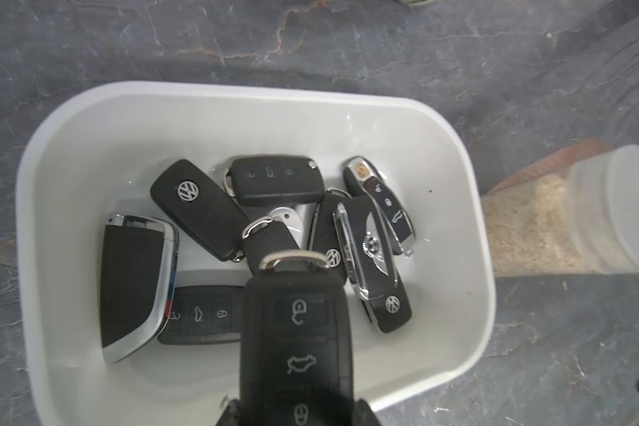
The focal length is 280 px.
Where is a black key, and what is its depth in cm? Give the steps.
Pixel: (185, 191)
Endpoints: (162, 173), (239, 243)
Apparent span = √((239 − 162)² + (243 − 173)²) = 104 px
Physical span ≈ 6.2 cm
Depth = focal length × physical span ÷ apparent span = 280 × 6.2 ÷ 104 = 16.7 cm
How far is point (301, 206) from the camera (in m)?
0.212
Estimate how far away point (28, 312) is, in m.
0.108
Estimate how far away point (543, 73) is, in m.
0.341
